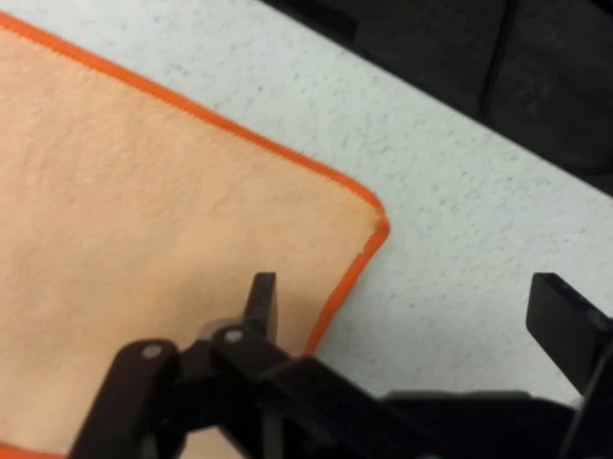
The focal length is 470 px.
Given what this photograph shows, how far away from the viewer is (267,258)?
20.9cm

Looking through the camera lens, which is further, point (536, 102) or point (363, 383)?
point (536, 102)

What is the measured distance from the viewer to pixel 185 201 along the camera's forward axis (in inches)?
7.53

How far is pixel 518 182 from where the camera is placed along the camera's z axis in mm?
250

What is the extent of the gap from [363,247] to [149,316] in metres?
0.101

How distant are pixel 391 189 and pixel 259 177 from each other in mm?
65

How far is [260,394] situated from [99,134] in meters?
0.126

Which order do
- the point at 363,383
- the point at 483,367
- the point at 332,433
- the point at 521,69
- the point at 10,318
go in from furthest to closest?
the point at 521,69
the point at 483,367
the point at 363,383
the point at 10,318
the point at 332,433

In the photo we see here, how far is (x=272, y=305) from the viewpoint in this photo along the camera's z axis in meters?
0.139

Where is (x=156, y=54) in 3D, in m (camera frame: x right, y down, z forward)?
(-0.056, -0.066, 0.176)

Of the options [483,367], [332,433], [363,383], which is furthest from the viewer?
[483,367]

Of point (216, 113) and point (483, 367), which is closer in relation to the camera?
point (216, 113)

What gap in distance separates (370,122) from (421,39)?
1.038 metres

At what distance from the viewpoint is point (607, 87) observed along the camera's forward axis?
1.352 meters

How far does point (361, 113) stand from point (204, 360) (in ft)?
0.448

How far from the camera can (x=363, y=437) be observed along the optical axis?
75 millimetres

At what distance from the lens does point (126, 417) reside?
0.088 meters

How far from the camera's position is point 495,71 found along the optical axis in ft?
3.996

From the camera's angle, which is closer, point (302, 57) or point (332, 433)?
point (332, 433)

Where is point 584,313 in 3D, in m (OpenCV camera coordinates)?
(0.076, 0.023, 0.127)

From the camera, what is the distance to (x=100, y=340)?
0.192 m

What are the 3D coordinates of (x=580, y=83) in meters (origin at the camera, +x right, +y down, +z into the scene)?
(0.770, -0.413, 1.316)

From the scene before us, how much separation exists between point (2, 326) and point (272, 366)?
0.134 metres
